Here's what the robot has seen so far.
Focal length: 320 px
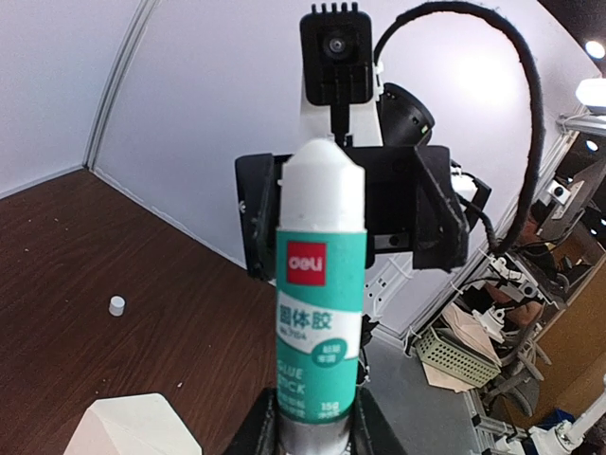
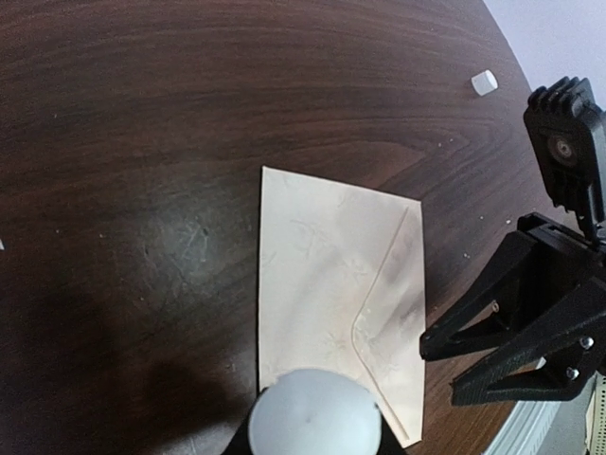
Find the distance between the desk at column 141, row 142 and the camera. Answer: In camera coordinates, the desk at column 141, row 142 has a depth of 12.0 cm.
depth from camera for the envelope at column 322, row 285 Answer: The photo places the envelope at column 322, row 285 at a depth of 15.6 cm.
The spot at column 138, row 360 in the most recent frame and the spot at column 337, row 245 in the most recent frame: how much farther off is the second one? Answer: Along the optical axis, the spot at column 337, row 245 in the most recent frame is offset behind the spot at column 138, row 360 in the most recent frame by 5.8 cm.
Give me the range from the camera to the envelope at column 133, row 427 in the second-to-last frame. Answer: Relative to the camera, the envelope at column 133, row 427 in the second-to-last frame sits at a depth of 30.8 cm.
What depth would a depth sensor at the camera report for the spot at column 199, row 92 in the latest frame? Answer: The spot at column 199, row 92 in the latest frame lies at roughly 13.8 cm from the camera.
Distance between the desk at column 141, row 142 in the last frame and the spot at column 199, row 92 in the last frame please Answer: The direct distance between the desk at column 141, row 142 in the last frame and the spot at column 199, row 92 in the last frame works out to 3.9 cm.
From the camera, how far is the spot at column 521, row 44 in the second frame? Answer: In camera coordinates, the spot at column 521, row 44 in the second frame has a depth of 49.3 cm.
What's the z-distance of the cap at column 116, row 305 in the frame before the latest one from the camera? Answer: The cap at column 116, row 305 in the frame before the latest one is at a depth of 42.7 cm.
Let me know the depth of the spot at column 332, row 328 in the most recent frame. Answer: The camera is separated from the spot at column 332, row 328 in the most recent frame by 15.5 cm.
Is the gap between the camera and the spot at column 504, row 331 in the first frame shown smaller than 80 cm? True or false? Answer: false
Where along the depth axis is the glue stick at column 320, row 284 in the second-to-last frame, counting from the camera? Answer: The z-distance from the camera to the glue stick at column 320, row 284 in the second-to-last frame is 7.1 cm.
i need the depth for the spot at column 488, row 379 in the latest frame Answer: The distance between the lens and the spot at column 488, row 379 in the latest frame is 10.5 cm.
